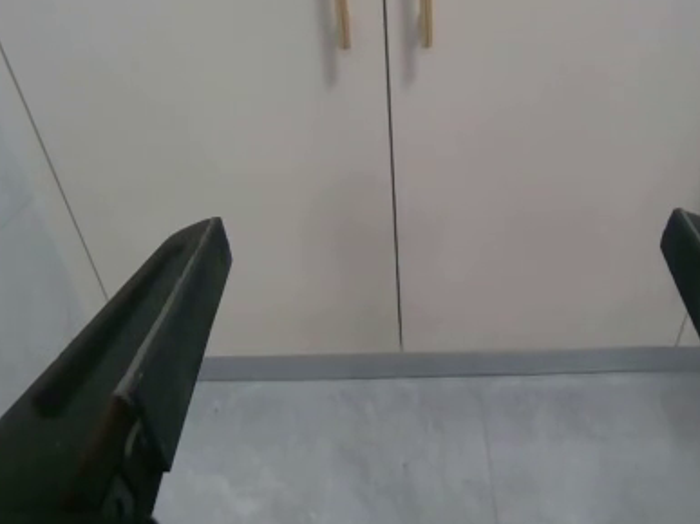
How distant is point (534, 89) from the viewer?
640 mm

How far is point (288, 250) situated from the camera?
2.614 feet

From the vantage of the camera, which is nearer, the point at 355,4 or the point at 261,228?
the point at 355,4

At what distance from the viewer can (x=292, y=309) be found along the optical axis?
0.866m

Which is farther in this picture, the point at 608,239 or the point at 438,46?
the point at 608,239

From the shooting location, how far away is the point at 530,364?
3.172 feet

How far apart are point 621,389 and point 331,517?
19.88 inches

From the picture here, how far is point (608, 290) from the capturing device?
0.816 metres

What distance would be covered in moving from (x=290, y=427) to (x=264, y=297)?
0.778 feet

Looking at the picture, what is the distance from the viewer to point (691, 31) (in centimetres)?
58.8

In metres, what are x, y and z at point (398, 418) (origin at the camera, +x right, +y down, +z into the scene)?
(0.080, 0.250, 0.942)

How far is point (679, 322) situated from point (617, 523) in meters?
0.307

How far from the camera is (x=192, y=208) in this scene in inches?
29.91

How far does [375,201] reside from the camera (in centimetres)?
74.5

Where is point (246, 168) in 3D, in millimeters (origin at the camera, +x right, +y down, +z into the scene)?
(-121, -112, 722)

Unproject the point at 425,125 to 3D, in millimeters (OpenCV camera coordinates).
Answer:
(89, -159, 677)

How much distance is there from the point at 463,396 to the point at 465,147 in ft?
1.471

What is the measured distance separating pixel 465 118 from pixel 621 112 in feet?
0.589

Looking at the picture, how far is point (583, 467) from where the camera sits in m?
0.847

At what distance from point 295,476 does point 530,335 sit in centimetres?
41.3
